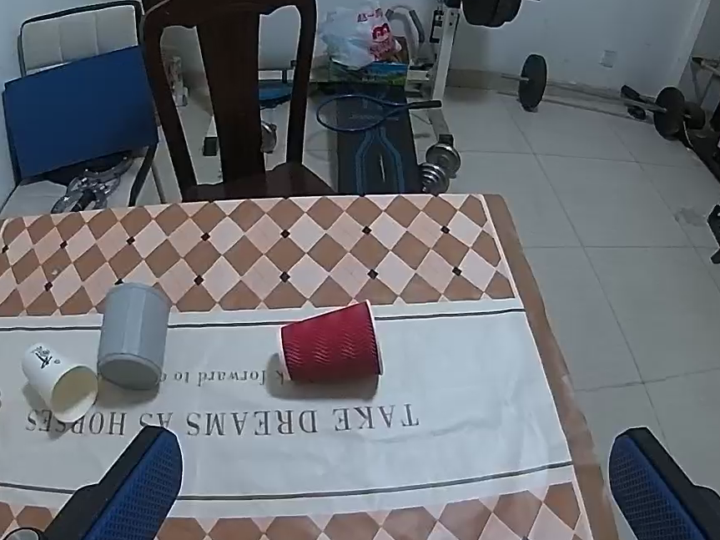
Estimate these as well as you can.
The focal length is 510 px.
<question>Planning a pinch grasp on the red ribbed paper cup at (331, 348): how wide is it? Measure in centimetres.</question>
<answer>10.3 cm.</answer>
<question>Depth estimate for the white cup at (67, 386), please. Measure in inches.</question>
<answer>19.2 in.</answer>
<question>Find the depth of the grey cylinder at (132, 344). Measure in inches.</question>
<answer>19.7 in.</answer>
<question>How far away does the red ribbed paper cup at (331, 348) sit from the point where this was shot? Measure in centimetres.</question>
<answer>54.2 cm.</answer>
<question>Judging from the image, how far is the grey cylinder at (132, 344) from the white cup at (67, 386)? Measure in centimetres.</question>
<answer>10.2 cm.</answer>
